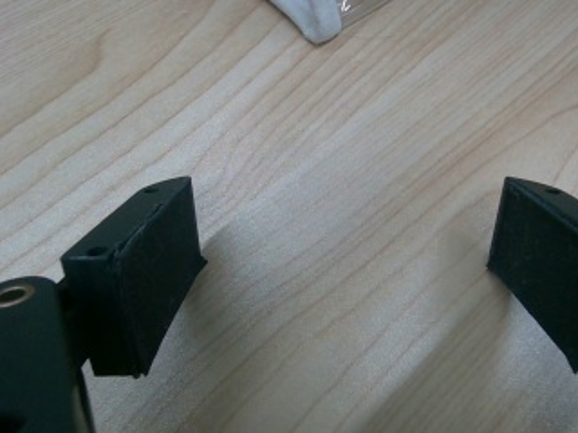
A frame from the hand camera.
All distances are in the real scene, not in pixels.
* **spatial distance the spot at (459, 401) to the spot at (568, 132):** 0.087 m
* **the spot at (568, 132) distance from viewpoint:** 0.113 m
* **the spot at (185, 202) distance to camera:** 0.085 m
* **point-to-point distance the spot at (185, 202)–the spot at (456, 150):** 0.079 m
